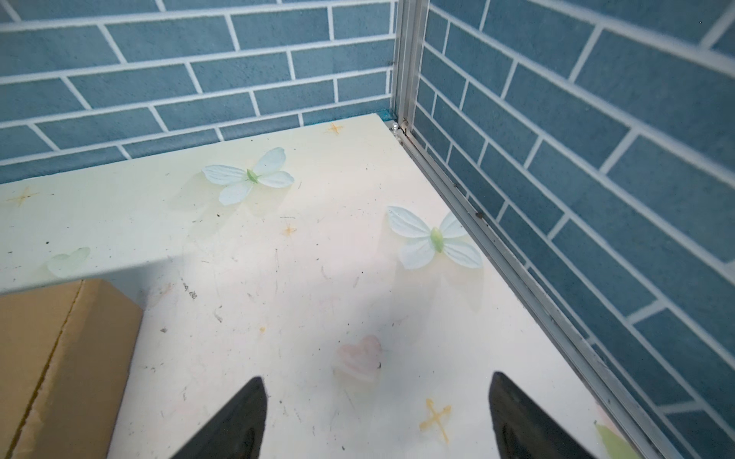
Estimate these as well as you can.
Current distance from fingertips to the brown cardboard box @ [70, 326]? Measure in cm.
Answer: 20.4
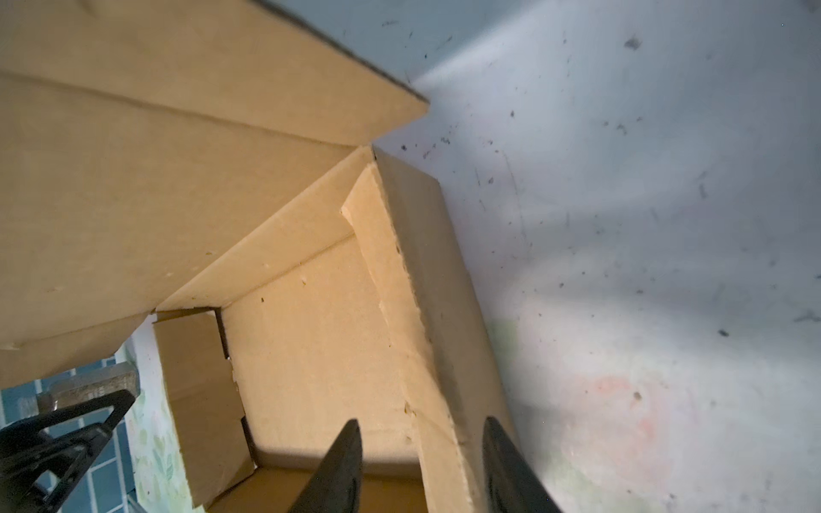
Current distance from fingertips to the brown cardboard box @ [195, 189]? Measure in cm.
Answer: 9.2
